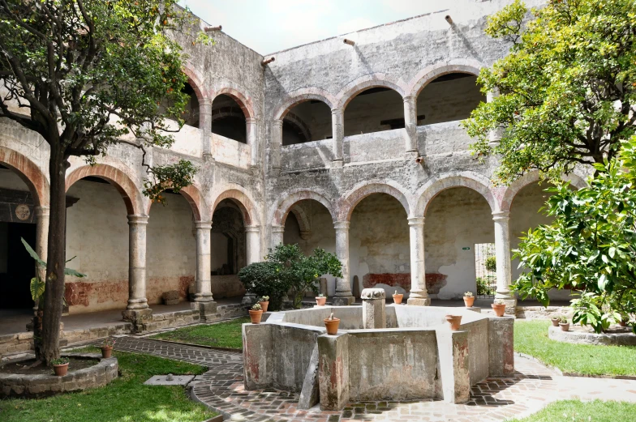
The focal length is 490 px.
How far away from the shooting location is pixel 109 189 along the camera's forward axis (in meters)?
14.8

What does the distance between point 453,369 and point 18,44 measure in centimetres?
726

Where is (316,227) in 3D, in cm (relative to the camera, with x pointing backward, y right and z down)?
(-1945, -5, 64)

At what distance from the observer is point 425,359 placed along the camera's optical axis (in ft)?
19.9

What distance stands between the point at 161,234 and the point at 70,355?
9.01 metres

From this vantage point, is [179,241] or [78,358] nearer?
[78,358]

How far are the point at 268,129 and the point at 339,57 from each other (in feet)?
10.8

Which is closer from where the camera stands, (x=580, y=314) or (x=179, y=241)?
(x=580, y=314)

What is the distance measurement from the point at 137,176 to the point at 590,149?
9.77m

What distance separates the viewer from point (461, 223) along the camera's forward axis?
1677 cm

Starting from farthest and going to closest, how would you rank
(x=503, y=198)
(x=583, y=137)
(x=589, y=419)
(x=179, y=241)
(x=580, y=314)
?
(x=179, y=241), (x=503, y=198), (x=583, y=137), (x=589, y=419), (x=580, y=314)

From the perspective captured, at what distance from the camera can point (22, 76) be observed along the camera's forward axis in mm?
6832

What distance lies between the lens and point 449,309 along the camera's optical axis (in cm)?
779

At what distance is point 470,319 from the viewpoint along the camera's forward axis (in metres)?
6.95

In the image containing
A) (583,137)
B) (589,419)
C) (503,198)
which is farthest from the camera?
(503,198)

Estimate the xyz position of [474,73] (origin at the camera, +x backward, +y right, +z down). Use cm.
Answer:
(-1358, 436, -383)

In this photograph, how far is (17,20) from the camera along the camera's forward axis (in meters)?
6.88

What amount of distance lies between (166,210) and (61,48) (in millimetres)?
9755

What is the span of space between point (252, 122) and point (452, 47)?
21.2ft

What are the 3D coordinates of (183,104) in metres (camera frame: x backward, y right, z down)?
(-8.41, -2.31, -1.84)

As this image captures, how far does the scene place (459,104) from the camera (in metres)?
17.3

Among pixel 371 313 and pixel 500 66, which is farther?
pixel 500 66

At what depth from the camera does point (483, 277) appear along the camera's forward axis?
1914 centimetres
